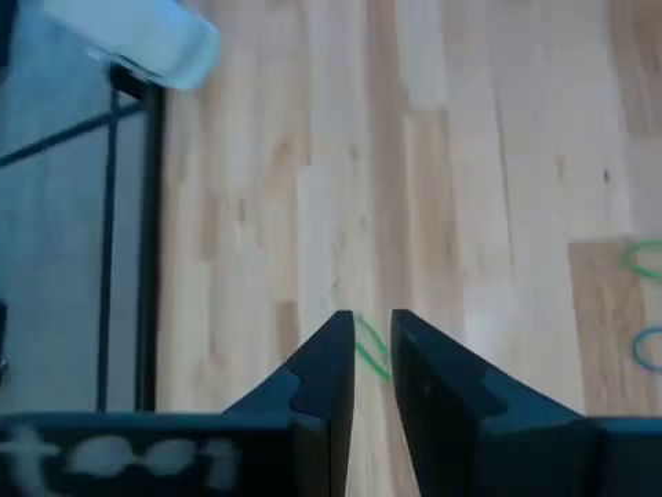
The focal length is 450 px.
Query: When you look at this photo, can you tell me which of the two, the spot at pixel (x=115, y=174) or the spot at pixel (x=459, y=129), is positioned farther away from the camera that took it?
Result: the spot at pixel (x=115, y=174)
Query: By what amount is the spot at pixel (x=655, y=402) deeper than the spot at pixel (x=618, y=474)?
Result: 28 centimetres
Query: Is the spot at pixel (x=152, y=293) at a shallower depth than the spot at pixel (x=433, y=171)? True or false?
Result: false
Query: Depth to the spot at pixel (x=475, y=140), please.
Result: 41 centimetres
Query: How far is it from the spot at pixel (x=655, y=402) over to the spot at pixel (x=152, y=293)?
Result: 55 centimetres
